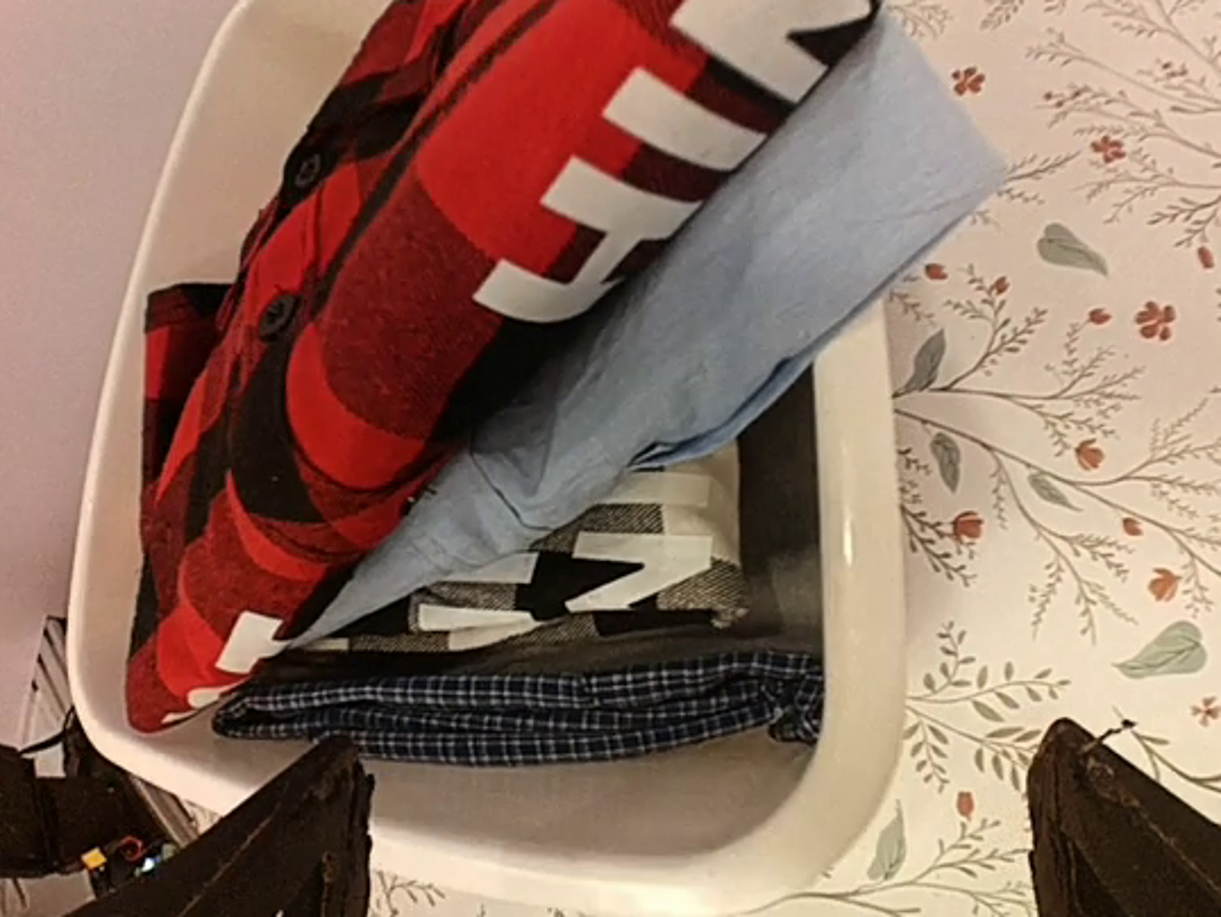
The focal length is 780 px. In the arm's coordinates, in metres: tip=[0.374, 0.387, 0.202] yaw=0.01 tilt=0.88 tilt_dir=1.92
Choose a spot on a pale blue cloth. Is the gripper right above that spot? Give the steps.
Pale blue cloth: at (879, 164)
Where the gripper would land: (900, 702)
Offset right in the image: about 0.033 m, ignoring height (the point only appears left of the landing spot because of the viewpoint)
Offset up in the image: about 0.087 m
Image right, in the arm's axes = (cos(yaw), sin(yaw)) = (cos(0.01), sin(0.01)) = (1.000, 0.010)
Image up, in the arm's axes = (-sin(yaw), cos(yaw)) = (-0.010, 1.000)
Move = offset right * image right + offset up * image up = 0.033 * (1.000, 0.010) + 0.087 * (-0.010, 1.000) = (0.032, 0.087) m
Target = tip + move = (0.374, 0.387) + (0.032, 0.087) = (0.406, 0.474) m
Distance to move = sqrt(0.032^2 + 0.087^2) = 0.093 m
Lined up (within 0.02 m)? 0.093 >= 0.02, so no
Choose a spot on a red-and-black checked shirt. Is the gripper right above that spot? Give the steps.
Red-and-black checked shirt: at (420, 253)
Where the gripper would land: (900, 702)
Offset right in the image: about -0.031 m
Offset up in the image: about 0.074 m
Image right, in the arm's axes = (cos(yaw), sin(yaw)) = (cos(0.01), sin(0.01)) = (1.000, 0.010)
Image up, in the arm's axes = (-sin(yaw), cos(yaw)) = (-0.010, 1.000)
Move = offset right * image right + offset up * image up = -0.031 * (1.000, 0.010) + 0.074 * (-0.010, 1.000) = (-0.032, 0.074) m
Target = tip + move = (0.374, 0.387) + (-0.032, 0.074) = (0.342, 0.461) m
Distance to move = sqrt((-0.032)^2 + 0.074^2) = 0.081 m
Lined up (within 0.02 m)? 0.081 >= 0.02, so no
